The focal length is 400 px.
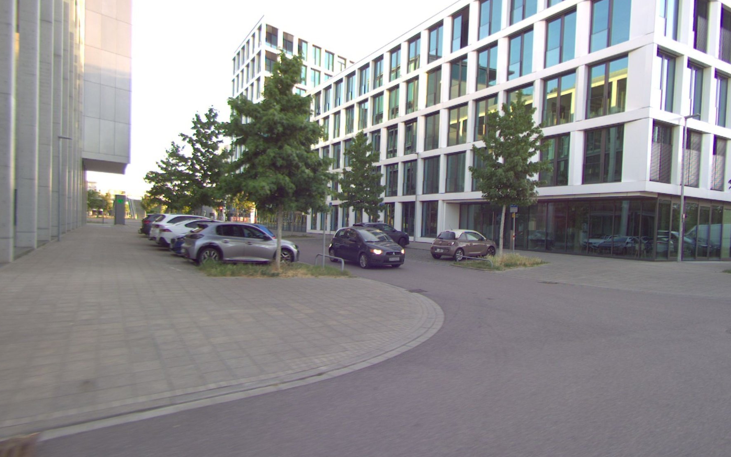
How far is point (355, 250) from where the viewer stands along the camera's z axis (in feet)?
51.4

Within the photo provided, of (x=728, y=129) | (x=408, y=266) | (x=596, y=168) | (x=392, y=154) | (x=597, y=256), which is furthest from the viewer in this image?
(x=392, y=154)

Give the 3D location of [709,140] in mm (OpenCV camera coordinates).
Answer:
(19614, -4836, 23091)

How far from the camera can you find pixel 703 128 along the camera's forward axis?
2209 cm

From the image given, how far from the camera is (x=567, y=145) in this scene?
74.8 ft

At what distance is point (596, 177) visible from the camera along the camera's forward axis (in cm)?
2181

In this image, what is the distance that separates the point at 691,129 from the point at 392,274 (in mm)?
20198

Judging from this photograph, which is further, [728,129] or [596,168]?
[728,129]

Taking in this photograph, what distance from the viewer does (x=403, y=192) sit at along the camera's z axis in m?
35.1

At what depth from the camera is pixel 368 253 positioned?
1521 centimetres

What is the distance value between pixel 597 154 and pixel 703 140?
19.9 feet

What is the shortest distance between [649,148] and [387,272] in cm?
1633

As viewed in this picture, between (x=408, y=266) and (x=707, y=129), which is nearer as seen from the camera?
(x=408, y=266)

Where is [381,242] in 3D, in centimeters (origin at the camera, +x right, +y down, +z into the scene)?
(63, 52, 1556)

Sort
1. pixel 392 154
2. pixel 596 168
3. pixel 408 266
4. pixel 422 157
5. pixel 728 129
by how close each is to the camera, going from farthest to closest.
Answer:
pixel 392 154 > pixel 422 157 > pixel 728 129 > pixel 596 168 > pixel 408 266

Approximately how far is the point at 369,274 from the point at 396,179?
24.0 metres

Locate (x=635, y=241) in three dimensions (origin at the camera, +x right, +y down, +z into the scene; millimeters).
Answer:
(14367, 663, 21434)

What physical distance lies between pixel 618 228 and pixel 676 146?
2883 centimetres

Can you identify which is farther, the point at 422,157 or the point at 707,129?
the point at 422,157

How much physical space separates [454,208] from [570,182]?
34.5 feet

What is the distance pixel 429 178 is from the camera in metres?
33.1

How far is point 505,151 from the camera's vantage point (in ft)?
59.5

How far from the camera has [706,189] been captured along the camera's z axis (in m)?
22.4
